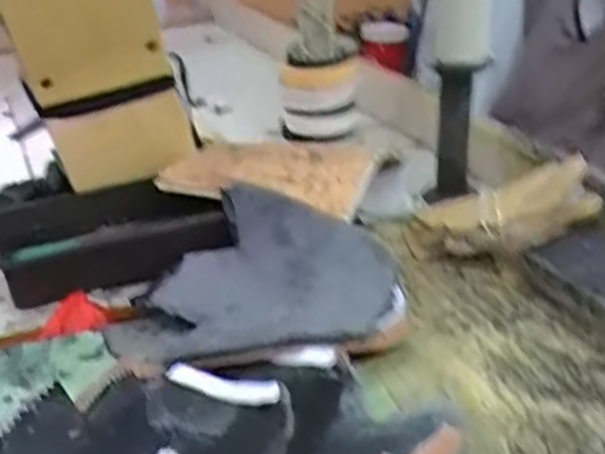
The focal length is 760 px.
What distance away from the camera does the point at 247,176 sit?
2.328 feet

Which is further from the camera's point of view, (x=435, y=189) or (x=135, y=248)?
(x=435, y=189)

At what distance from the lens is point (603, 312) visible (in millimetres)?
592

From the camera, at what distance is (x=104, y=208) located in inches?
30.04

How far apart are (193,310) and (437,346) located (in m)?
0.191

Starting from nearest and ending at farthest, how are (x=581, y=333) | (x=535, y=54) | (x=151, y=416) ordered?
1. (x=151, y=416)
2. (x=581, y=333)
3. (x=535, y=54)

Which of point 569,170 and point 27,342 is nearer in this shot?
point 27,342

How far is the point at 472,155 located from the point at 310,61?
224 mm

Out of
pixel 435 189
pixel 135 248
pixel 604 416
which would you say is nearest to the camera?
pixel 604 416

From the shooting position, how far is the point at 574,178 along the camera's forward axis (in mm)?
667

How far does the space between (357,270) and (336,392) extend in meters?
0.141

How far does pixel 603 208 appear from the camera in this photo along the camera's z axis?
66.5cm

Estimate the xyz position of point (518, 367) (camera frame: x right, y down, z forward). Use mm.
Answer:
(159, 103, 569)

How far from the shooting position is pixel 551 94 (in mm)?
1191

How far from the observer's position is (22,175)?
3.208ft

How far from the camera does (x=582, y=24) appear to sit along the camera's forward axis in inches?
46.37

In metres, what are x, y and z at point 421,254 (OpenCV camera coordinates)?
(0.109, 0.025, 0.705)

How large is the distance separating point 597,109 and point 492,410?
85.6 centimetres

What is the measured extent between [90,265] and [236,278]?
13.3cm

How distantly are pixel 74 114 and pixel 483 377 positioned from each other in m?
0.466

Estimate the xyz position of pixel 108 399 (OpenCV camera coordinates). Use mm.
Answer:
(-127, 113, 495)

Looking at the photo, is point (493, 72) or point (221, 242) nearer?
point (221, 242)

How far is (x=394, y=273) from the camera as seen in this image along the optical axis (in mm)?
619
